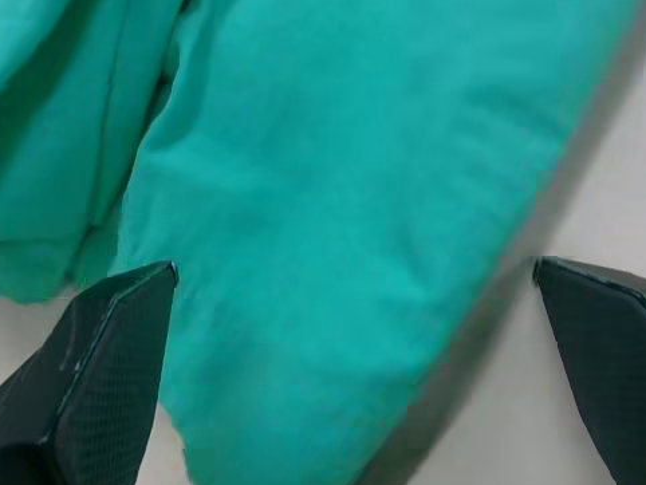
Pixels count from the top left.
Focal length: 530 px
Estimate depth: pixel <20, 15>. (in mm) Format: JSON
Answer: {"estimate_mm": 102}
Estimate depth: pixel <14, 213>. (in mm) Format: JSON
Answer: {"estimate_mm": 118}
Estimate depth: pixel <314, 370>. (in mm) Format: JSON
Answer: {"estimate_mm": 97}
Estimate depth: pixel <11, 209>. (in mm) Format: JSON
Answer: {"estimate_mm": 118}
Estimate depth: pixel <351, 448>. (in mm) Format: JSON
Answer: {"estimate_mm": 92}
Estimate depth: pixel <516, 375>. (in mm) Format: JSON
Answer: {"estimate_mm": 101}
